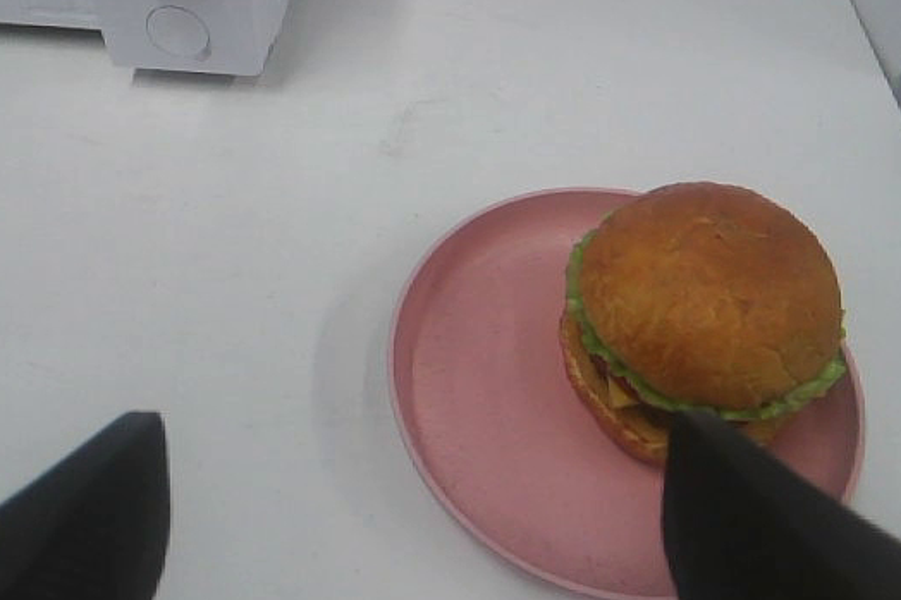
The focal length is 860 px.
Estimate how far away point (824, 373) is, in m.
0.35
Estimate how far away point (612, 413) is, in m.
0.37
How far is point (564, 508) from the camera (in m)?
0.37
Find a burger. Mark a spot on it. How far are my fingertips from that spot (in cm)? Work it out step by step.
Where the fingertips would meet: pixel (420, 470), depth ≈ 12.0 cm
Burger: pixel (705, 298), depth ≈ 32.6 cm
Forward = object depth − fingertip depth = 32.6 − 12.0 = 20.6 cm
Right of the fingertips ≈ 10.8 cm
Down from the fingertips ≈ -1.2 cm
Total distance = √(forward² + right² + down²) = √(20.6² + 10.8² + (-1.2)²) = 23.3 cm
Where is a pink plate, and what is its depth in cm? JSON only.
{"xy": [504, 442], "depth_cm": 38.4}
